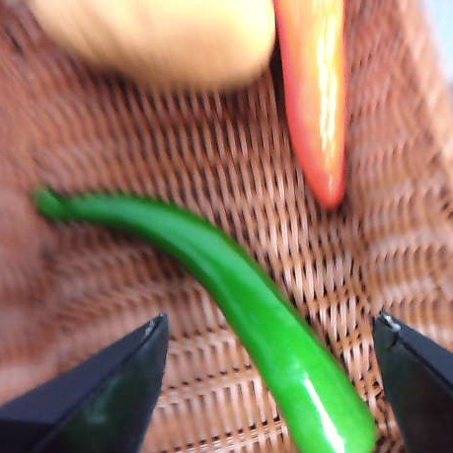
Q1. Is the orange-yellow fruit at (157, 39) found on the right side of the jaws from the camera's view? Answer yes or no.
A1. no

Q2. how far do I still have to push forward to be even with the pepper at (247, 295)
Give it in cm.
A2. 4.7

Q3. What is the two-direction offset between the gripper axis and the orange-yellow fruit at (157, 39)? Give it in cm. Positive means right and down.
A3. -4.4, -8.1

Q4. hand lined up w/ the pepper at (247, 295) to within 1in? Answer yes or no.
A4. yes

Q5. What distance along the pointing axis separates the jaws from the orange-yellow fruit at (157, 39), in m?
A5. 0.076

